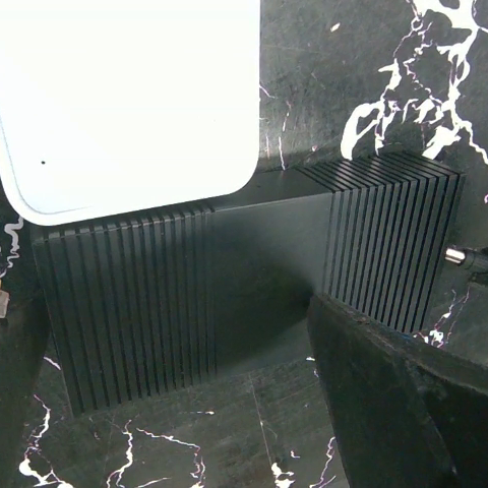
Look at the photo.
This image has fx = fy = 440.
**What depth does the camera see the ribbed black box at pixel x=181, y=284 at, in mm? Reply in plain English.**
Approximately 133 millimeters.

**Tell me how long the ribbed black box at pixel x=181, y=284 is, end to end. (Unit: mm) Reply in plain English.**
I make the ribbed black box at pixel x=181, y=284 about 133 millimeters.

